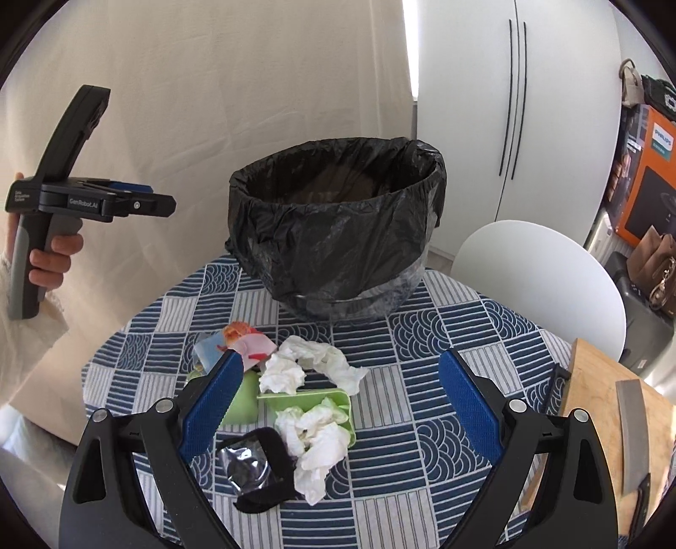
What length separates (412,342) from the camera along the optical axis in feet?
1.010

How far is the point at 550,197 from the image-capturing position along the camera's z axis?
0.831 metres

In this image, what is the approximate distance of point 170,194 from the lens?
19.29 inches

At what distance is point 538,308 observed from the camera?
371mm

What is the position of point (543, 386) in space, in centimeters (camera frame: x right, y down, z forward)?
(26.0, 13.3, 22.9)

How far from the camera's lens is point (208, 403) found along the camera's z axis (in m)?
0.078

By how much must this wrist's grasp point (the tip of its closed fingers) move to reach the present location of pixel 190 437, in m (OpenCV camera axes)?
(-0.047, 0.013, -0.069)

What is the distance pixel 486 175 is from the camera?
101.8 centimetres

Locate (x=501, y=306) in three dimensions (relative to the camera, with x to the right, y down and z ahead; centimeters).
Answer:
(24.5, 3.8, 33.0)

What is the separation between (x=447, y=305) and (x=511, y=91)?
1065 millimetres

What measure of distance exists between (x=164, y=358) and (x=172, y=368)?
2.7cm

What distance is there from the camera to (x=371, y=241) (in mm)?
202

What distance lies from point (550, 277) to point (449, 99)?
101.7cm

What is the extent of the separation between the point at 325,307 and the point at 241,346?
109 mm

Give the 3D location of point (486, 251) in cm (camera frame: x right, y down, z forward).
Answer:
(27.8, -5.5, 42.5)

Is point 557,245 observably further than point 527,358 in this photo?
Yes

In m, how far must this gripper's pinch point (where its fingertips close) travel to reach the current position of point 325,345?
0.160

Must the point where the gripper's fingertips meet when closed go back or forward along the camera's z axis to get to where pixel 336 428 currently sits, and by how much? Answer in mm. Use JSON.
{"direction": "forward", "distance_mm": 74}

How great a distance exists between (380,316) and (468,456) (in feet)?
0.688

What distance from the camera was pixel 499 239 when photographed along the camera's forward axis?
40.7cm

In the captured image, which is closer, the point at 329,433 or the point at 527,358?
the point at 329,433

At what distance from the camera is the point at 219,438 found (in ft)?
0.755

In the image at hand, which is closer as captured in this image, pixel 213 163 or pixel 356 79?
pixel 213 163

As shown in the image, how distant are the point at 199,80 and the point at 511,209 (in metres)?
1.319

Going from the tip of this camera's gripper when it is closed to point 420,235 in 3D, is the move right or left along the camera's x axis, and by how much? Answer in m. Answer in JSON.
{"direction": "right", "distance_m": 0.078}

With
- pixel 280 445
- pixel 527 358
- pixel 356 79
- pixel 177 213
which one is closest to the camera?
pixel 280 445

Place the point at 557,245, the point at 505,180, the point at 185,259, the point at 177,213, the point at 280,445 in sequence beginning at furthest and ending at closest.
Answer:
the point at 505,180 > the point at 185,259 > the point at 177,213 > the point at 557,245 > the point at 280,445
